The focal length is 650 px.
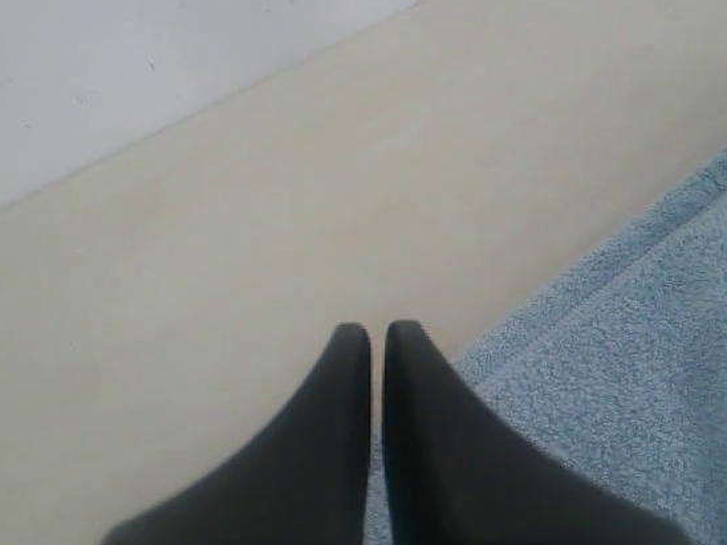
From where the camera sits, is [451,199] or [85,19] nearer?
[451,199]

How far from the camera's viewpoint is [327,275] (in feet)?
1.06

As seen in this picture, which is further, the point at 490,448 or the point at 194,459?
the point at 194,459

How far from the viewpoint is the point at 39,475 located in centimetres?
28.9

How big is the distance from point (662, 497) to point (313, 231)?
0.20 meters

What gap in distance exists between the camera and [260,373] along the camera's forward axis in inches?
11.48

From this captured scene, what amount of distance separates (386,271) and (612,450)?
0.13 m

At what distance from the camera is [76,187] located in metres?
0.44

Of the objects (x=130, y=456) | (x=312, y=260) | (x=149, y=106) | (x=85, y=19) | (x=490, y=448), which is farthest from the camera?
(x=149, y=106)

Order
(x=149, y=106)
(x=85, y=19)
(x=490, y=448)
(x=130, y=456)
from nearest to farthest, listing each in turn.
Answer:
(x=490, y=448), (x=130, y=456), (x=85, y=19), (x=149, y=106)

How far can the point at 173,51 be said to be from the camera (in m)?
0.43

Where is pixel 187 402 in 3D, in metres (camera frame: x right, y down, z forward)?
(-0.077, 0.056, 0.293)

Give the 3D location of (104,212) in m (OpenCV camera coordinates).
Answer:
(-0.161, -0.037, 0.409)

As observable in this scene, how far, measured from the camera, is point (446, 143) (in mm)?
370

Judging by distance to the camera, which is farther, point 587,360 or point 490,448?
point 587,360

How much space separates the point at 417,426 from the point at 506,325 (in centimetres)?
19.8

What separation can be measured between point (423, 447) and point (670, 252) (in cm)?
23.7

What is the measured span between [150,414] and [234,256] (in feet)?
0.31

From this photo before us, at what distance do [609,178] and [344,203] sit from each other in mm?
138

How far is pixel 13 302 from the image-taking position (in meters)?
0.37

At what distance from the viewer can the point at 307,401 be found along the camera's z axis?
0.285 feet

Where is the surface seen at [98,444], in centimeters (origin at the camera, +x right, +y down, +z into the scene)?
(-11.3, 7.3, 29.1)

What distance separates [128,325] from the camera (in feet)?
1.11
